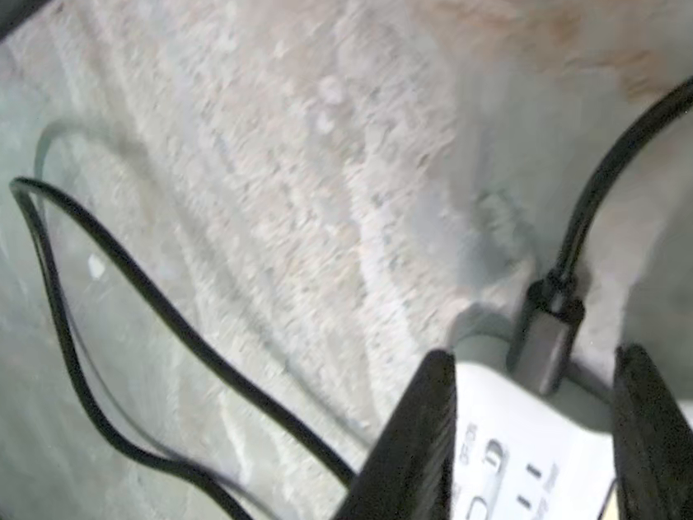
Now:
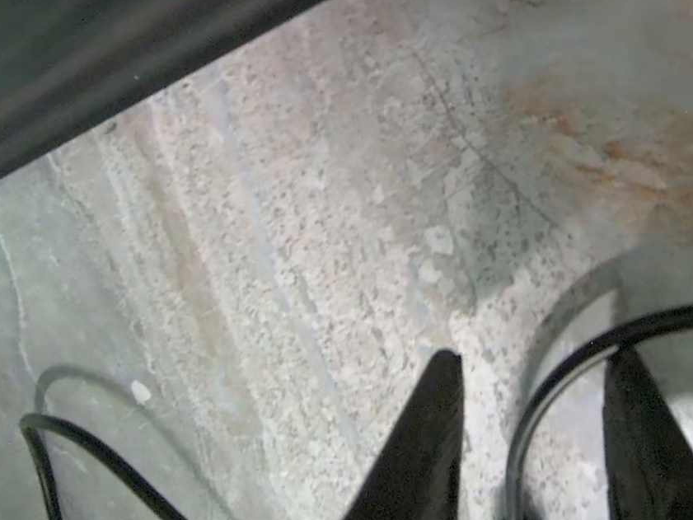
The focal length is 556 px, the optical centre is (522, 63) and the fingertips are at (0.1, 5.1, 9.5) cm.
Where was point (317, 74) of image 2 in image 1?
out of view
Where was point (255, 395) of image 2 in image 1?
[189, 259]
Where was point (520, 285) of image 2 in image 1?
[399, 128]
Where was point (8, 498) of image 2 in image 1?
out of view
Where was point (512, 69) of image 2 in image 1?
out of view
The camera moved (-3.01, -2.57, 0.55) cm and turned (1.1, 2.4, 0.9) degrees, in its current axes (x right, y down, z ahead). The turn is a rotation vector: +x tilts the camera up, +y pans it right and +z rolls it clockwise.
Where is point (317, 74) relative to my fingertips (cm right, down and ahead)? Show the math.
In image 1: out of view, so can't triangulate
Depth ≈ 11.9 cm
Right of the camera = (x - centre x) × depth / focal length = (317 - 522) × 11.9 / 556 = -4.4 cm
Down from the camera = (y - centre y) × depth / focal length = (74 - 63) × 11.9 / 556 = 0.2 cm
Offset = (right, down, depth) - fingertips = (-4.4, 0.2, 11.9) - (0.1, 5.1, 9.5) = (-4.5, -4.9, 2.4) cm
Would the fingertips close on that exact spot? no
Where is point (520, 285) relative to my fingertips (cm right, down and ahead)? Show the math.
In image 1: (399, 128)
Lens distortion: small
Without the rotation = (399, 128) rotated by (-1.1, -2.4, -0.9) degrees = (375, 142)
Parallax in x = 375 - 520 = -145 px
Pixels from centre = 375 - 522 = -147 px
Depth = (focal length × move right - pixels from centre × move ahead) / parallax = (556 × (-3.01) - (-147) × 0.55) / (-145) = (-1673.56 - (-80.85)) / (-145) = -1592.71 / (-145) = 11.0 cm
Right of the camera ≈ 0.0 cm
Down from the camera ≈ 4.1 cm
Offset = (right, down, depth) - fingertips = (0.0, 4.1, 11.0) - (0.1, 5.1, 9.5) = (-0.1, -1.0, 1.5) cm
Would the fingertips close on that exact spot? no
